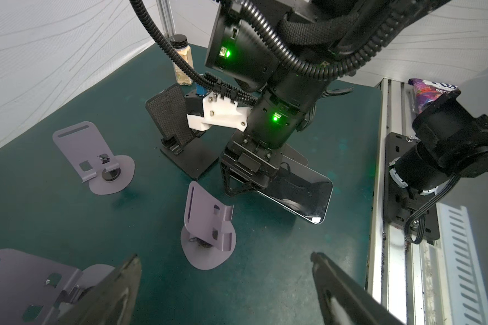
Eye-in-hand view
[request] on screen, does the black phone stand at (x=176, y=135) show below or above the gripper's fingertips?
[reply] above
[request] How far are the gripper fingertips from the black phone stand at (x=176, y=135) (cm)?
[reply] 26.3
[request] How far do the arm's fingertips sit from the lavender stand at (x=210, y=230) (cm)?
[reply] 13.8
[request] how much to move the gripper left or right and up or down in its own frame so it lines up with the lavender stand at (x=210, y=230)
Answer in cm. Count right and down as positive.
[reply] [-1.5, 8.7]
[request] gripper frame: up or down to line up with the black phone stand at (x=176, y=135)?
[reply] down
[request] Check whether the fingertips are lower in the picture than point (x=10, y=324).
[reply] no
